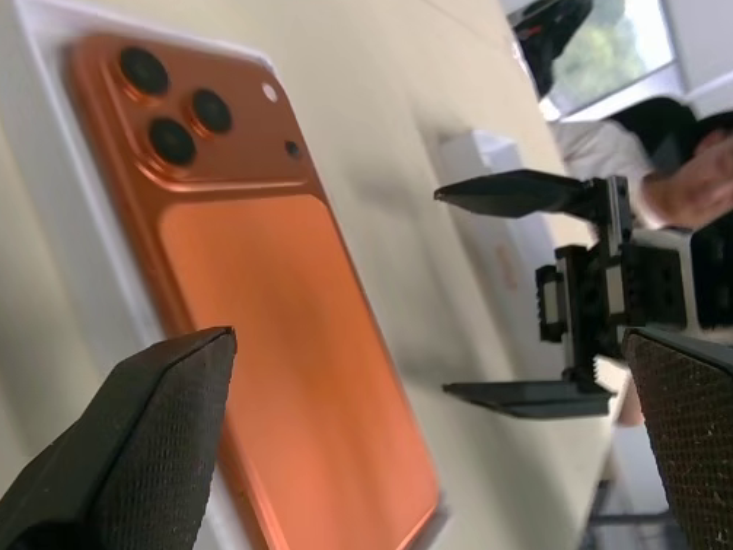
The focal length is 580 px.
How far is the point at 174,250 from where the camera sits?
0.137m

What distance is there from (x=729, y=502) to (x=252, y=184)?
0.452ft

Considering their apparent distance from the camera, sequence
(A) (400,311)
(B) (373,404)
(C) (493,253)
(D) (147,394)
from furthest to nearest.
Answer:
(C) (493,253) > (A) (400,311) > (B) (373,404) > (D) (147,394)

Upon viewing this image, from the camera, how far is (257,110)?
184mm

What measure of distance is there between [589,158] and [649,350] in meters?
1.006

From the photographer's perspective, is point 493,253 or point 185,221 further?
point 493,253

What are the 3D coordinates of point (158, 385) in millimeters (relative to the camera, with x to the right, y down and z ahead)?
(-26, 14, 73)

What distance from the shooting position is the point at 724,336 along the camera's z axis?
209 millimetres

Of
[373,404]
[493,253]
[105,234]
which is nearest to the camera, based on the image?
[105,234]

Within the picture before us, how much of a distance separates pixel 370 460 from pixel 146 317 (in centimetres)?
7.9

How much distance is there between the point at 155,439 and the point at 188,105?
0.364 ft

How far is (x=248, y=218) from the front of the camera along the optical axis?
0.533 feet

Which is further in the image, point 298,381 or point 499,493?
point 499,493

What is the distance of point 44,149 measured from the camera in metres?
0.136

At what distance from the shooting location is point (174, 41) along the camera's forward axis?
0.164 meters

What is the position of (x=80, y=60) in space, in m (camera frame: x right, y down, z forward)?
(-0.066, -0.050, 0.137)

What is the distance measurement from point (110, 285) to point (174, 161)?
0.035 meters

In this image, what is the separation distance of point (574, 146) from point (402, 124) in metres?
0.782

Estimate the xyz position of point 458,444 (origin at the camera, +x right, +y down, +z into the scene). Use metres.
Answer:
(0.042, 0.077, 0.262)

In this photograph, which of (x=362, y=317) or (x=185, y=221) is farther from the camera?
(x=362, y=317)

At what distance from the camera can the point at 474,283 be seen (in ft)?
1.120

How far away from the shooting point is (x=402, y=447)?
0.611 feet

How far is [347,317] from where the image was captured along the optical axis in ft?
0.610
